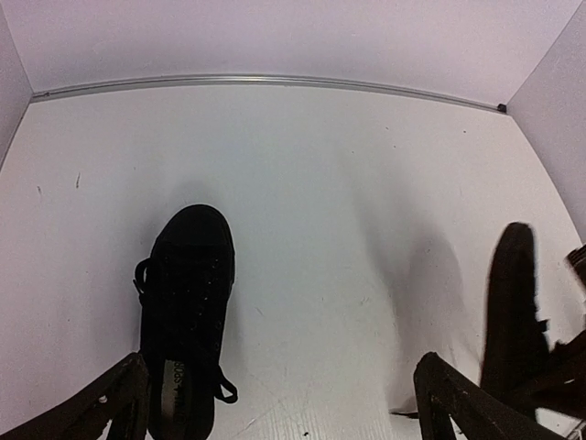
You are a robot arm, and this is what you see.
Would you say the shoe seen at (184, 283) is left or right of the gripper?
From what I can see, left.
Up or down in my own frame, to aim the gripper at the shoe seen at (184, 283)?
Move the gripper down.
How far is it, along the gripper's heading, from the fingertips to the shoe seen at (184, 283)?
Roughly 16 cm ahead of the tips.
